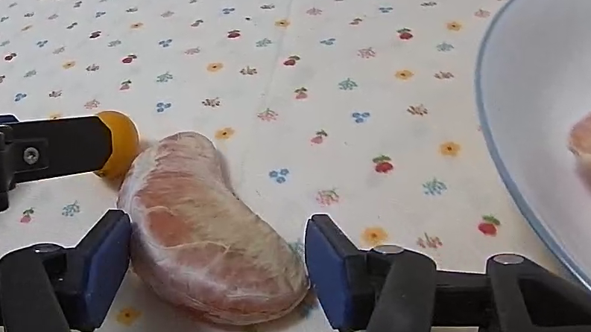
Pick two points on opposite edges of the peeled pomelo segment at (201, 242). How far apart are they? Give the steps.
Physical span ~ 3.2 cm
Edge pixels: (147, 284), (248, 207)
Apparent span = sqrt((248 - 147)**2 + (284 - 207)**2) = 127 px
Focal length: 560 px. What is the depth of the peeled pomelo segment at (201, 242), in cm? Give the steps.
Distance from the camera = focal length * physical span / apparent span = 560 * 3.2 / 127 = 14.1 cm
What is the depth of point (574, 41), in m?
0.188
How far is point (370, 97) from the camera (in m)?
0.226
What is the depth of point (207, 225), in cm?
13.3
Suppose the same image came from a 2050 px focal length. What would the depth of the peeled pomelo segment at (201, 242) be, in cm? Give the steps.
Distance from the camera = focal length * physical span / apparent span = 2050 * 3.2 / 127 = 51.7 cm
